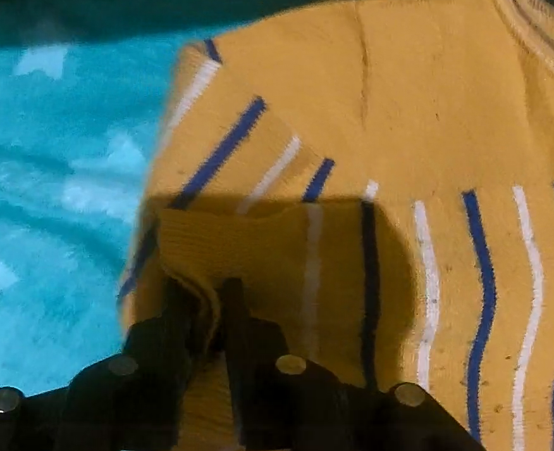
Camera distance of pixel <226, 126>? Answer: Maybe 0.143 m.
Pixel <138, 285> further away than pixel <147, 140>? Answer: No.
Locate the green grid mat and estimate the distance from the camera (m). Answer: I can't answer that: there isn't a green grid mat in the photo.
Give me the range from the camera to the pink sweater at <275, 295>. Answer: I can't find the pink sweater in this picture.
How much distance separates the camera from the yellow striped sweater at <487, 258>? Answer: It's 0.136 m away.
